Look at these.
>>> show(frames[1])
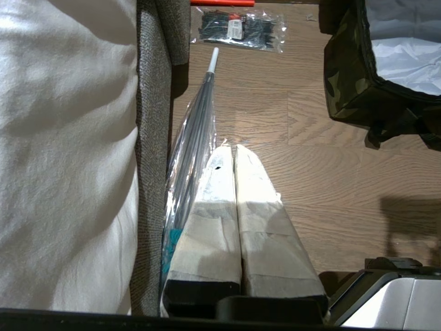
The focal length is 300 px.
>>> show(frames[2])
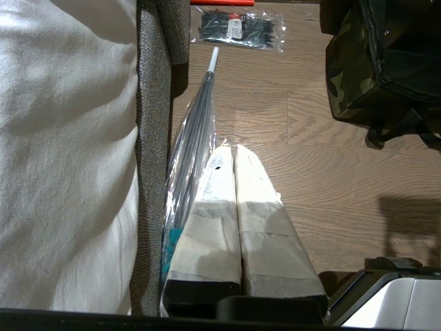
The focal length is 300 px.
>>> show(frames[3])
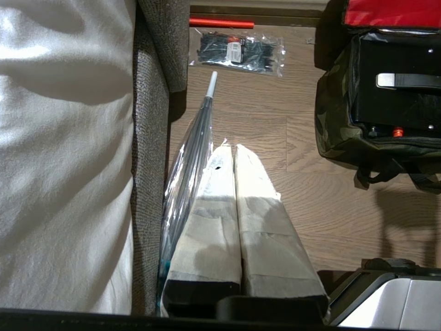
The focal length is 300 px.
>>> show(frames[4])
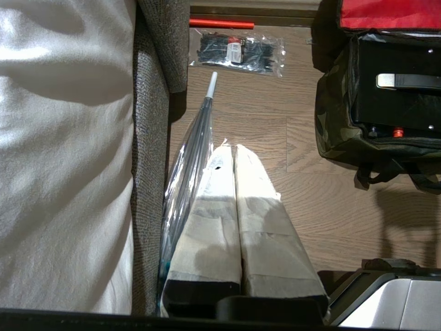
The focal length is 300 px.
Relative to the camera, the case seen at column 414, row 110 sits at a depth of 55.8 centimeters.
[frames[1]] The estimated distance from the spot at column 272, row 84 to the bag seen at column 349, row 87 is 17.5 centimeters.
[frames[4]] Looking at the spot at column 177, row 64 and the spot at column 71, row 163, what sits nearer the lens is the spot at column 71, row 163.
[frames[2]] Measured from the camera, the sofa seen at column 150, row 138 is 38.8 centimeters away.
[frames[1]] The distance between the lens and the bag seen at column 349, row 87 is 61.8 centimeters.
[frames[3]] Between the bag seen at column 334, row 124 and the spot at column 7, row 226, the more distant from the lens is the bag seen at column 334, row 124.
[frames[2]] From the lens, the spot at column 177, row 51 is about 54.3 centimeters away.
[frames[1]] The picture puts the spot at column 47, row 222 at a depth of 16.7 centimeters.
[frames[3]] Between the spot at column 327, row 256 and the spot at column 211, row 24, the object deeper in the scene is the spot at column 211, row 24.
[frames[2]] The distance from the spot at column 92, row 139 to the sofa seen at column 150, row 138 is 16.5 centimeters.
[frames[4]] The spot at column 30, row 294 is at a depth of 15.5 centimeters.
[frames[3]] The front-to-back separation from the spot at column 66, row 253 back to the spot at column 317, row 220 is 46.5 centimeters.
